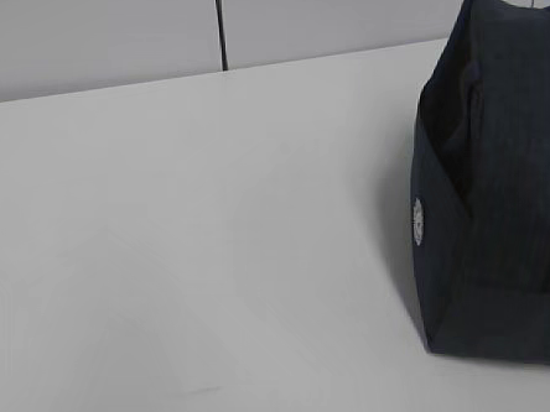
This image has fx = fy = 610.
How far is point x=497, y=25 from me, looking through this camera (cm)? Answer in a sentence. Point x=497, y=25 lies at roughly 35.8 centimetres from the camera.
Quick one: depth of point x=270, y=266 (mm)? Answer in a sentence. The z-distance from the camera to point x=270, y=266 is 475 millimetres.
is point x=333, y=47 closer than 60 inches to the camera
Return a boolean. True
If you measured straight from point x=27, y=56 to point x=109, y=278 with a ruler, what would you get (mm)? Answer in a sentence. A string stretched from point x=27, y=56 to point x=109, y=278 would measure 302 millimetres.
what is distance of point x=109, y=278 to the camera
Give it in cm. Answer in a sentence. From the lens, point x=109, y=278 is about 47.0 centimetres away.
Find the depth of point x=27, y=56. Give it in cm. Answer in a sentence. From the viewpoint of this photo, point x=27, y=56 is 63.6 centimetres away.
